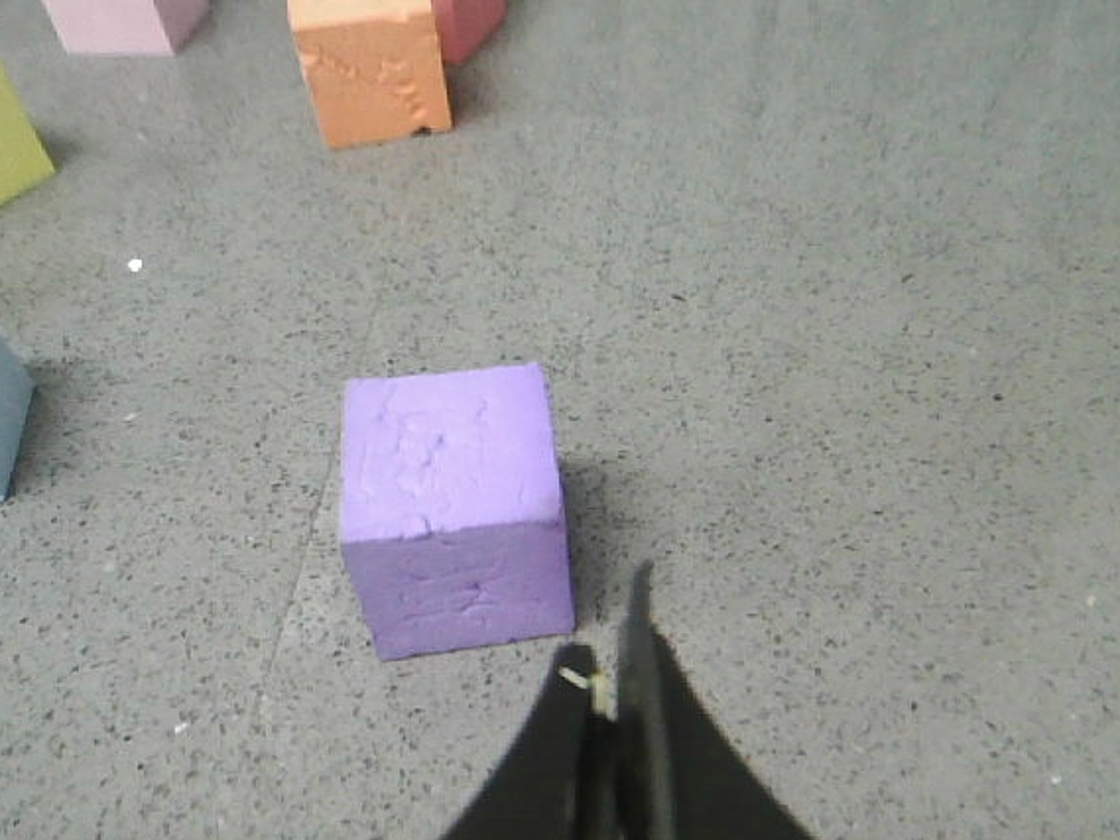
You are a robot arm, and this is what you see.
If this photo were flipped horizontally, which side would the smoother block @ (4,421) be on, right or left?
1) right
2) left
1
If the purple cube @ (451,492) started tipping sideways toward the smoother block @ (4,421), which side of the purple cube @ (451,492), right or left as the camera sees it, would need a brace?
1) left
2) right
1
